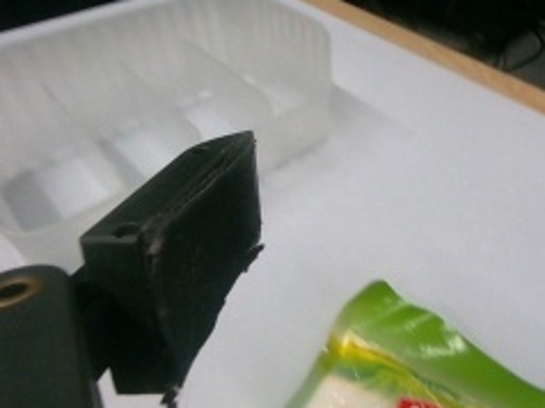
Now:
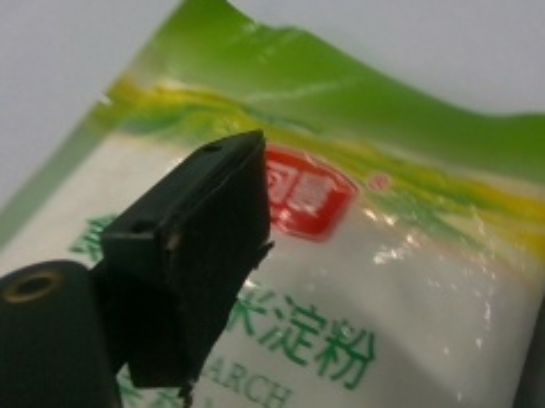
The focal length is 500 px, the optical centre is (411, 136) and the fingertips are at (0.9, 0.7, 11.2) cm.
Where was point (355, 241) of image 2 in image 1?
out of view
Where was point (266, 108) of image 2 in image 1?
[420, 371]
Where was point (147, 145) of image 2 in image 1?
[360, 389]
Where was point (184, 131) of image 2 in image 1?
[381, 384]
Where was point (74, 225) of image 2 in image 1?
out of view
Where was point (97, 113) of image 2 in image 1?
[322, 359]
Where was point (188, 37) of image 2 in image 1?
[365, 306]
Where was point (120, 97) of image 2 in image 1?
[331, 347]
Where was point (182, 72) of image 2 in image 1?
[359, 328]
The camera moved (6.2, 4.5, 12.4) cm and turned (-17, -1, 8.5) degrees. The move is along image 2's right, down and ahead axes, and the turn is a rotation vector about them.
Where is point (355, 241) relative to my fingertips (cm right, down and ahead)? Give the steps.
In image 1: out of view, so can't triangulate
Estimated depth ≈ 11.3 cm
Right of the camera = (x - centre x) · depth / focal length = (355 - 411) · 11.3 / 500 = -1.3 cm
Down from the camera = (y - centre y) · depth / focal length = (241 - 136) · 11.3 / 500 = 2.4 cm
Offset = (right, down, depth) - fingertips = (-1.3, 2.4, 11.3) - (0.9, 0.7, 11.2) = (-2.2, 1.7, 0.1) cm
If I closed now, would that point be between the fingertips? maybe
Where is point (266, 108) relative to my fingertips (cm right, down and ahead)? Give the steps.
In image 1: (420, 371)
Lens distortion: small
Without the rotation = (420, 371) rotated by (17, 1, -8.5) degrees = (449, 204)
Parallax in x = 449 - 266 = 183 px
Pixels from centre = 449 - 411 = 38 px
Depth = (focal length · move right - pixels from centre · move ahead) / parallax = (500 · 6.2 - 38 · 12.4) / 183 = (3100 - 471.2) / 183 = 2628.8 / 183 = 14.4 cm
Right of the camera = (x - centre x) · depth / focal length = (266 - 411) · 14.4 / 500 = -4.2 cm
Down from the camera = (y - centre y) · depth / focal length = (108 - 136) · 14.4 / 500 = -0.8 cm
Offset = (right, down, depth) - fingertips = (-4.2, -0.8, 14.4) - (0.9, 0.7, 11.2) = (-5.1, -1.5, 3.2) cm
If I closed now, would that point be between the fingertips? no
